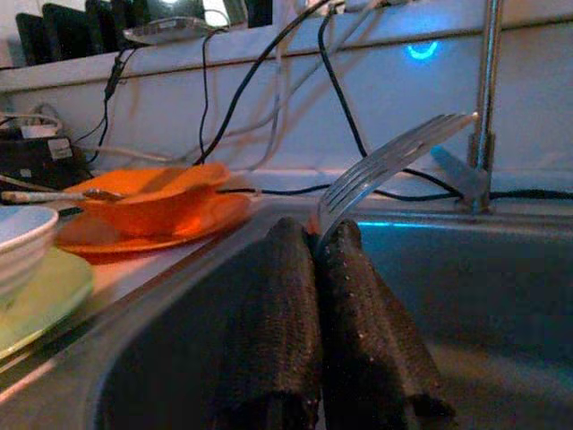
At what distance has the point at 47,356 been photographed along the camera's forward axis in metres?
0.21

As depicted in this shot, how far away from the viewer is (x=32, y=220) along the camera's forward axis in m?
0.26

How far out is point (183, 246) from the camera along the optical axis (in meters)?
0.38

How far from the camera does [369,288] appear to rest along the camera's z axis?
67 millimetres

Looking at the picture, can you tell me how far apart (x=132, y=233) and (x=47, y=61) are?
58.0 centimetres

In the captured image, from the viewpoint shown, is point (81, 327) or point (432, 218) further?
point (432, 218)

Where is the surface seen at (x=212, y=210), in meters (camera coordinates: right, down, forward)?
(-0.086, 0.001, 0.414)

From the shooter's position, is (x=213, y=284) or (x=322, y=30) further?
(x=322, y=30)

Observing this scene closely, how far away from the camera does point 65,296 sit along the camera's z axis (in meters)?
0.25

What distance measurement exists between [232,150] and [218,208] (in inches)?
6.65

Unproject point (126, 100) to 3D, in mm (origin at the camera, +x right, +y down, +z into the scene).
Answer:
(-274, -187, 610)

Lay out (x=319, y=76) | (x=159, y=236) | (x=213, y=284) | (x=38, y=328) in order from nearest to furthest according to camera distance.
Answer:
(x=38, y=328)
(x=213, y=284)
(x=159, y=236)
(x=319, y=76)

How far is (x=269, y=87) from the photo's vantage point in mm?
503

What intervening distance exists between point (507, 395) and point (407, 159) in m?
0.39

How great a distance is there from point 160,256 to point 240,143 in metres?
0.25

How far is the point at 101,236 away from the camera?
40.3 centimetres

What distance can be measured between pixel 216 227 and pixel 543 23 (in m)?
0.40

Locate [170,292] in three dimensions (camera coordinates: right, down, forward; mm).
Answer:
(-94, 67, 290)

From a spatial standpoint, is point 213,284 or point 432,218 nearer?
point 213,284

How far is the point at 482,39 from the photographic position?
360mm

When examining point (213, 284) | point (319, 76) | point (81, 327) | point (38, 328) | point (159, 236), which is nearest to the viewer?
point (38, 328)

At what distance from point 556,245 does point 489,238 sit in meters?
0.06

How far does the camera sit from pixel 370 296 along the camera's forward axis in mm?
65
